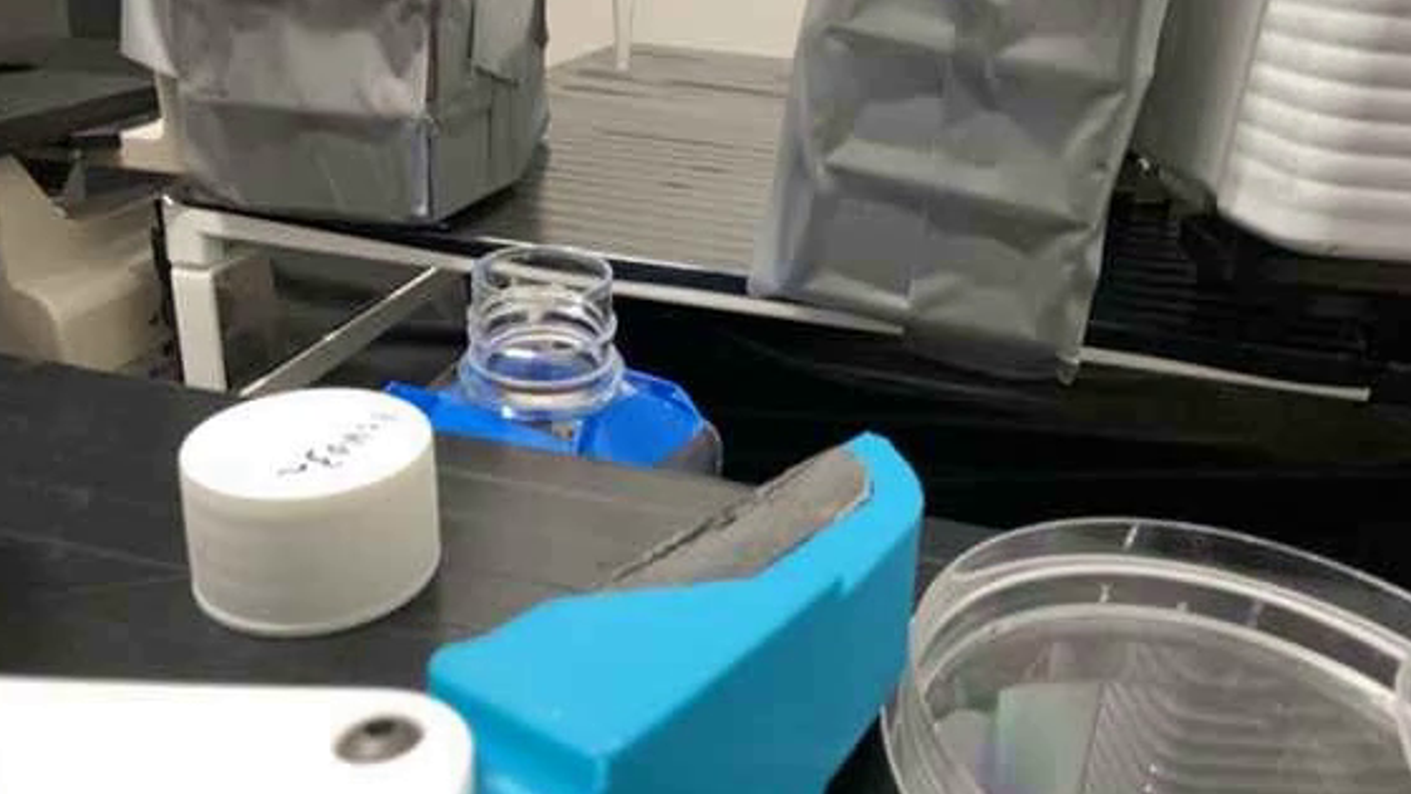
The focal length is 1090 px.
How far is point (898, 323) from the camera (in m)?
0.310
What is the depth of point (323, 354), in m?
0.478
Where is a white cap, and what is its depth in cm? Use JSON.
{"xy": [308, 510], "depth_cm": 15.9}
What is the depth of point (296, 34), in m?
0.339
